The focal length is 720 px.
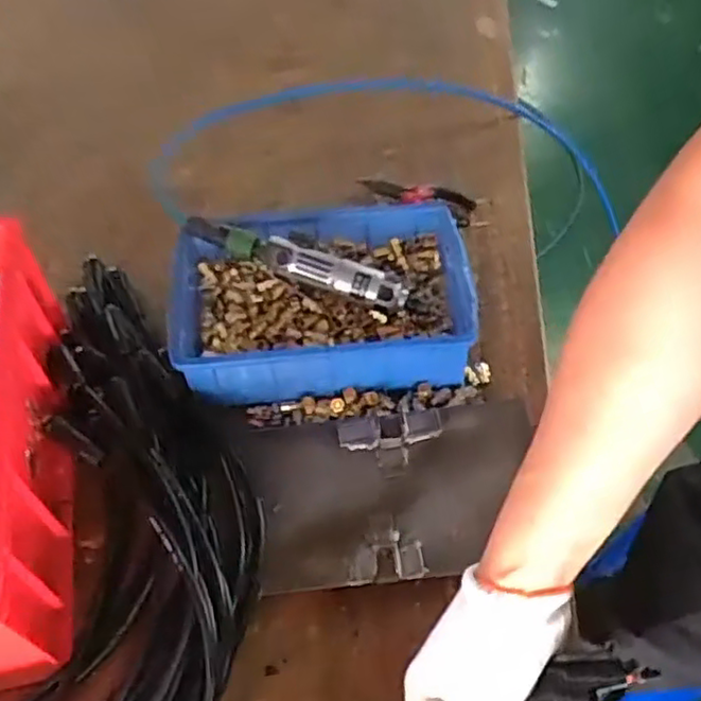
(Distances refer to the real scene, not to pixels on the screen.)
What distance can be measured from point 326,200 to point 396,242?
0.938ft

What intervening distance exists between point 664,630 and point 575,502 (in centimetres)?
33.3

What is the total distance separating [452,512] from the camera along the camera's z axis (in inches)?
25.41

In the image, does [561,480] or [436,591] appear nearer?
[561,480]

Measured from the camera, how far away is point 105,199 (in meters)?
1.01

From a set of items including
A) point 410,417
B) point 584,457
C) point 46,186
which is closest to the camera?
point 584,457

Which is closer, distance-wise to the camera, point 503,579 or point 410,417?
point 503,579

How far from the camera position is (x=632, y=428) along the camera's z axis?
388 millimetres

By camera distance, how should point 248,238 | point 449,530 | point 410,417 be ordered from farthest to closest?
point 248,238
point 410,417
point 449,530

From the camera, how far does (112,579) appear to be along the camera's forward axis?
613mm

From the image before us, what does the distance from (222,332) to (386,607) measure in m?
0.34

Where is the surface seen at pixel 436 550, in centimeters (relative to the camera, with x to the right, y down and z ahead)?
(7.7, 18.1, 62.6)

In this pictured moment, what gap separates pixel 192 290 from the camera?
0.80 m

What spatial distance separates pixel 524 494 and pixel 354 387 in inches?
13.84

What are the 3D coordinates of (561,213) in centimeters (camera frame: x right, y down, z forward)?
(58.6, -37.2, 199.7)

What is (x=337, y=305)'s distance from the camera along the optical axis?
0.78 m

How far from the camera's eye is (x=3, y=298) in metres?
0.70

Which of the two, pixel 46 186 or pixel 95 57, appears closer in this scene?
pixel 46 186

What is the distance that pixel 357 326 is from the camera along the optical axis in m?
0.77

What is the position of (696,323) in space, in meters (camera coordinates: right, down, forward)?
(0.186, -0.014, 0.375)

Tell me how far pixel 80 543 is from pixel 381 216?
449 mm

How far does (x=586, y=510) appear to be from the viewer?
392 mm

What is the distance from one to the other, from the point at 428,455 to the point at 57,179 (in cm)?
61.6
